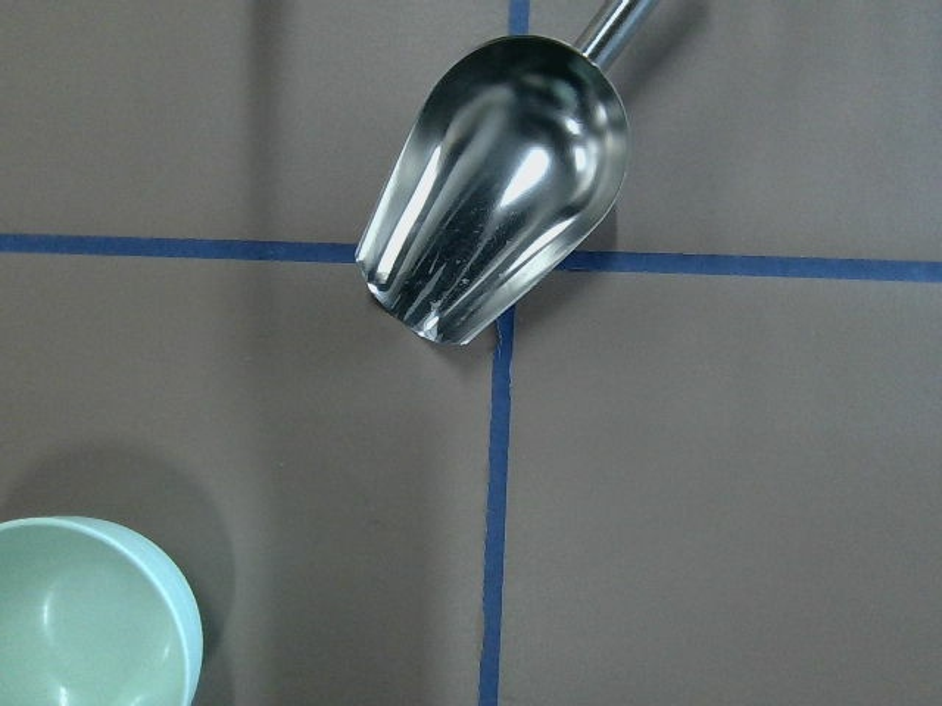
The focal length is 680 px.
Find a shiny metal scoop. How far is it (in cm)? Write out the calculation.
Location: (508, 172)
Opposite edges: (427, 337), (572, 47)
Apparent span = √((572 − 427)² + (337 − 47)²) = 324 px
Real span ≈ 14.8 cm
Distance = focal length × real span ÷ apparent span = 680 × 14.8 ÷ 324 = 31.1 cm
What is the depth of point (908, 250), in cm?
33.2
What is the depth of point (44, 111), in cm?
36.2
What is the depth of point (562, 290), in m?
0.344
